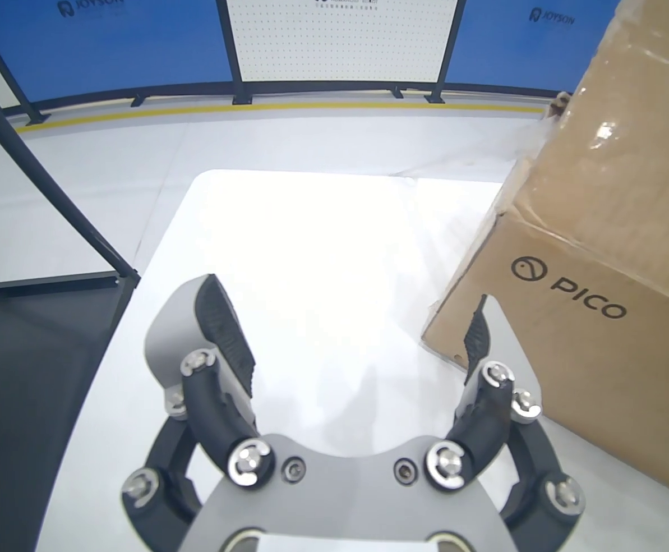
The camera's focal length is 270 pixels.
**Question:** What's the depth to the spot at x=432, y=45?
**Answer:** 183.3 cm

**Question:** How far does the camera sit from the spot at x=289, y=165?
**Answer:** 153.9 cm

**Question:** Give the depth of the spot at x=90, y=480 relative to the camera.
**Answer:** 20.0 cm

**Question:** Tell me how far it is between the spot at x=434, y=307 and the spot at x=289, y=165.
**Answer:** 146.4 cm

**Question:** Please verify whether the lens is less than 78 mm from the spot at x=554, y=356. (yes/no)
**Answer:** No

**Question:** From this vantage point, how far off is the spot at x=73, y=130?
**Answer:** 174.2 cm

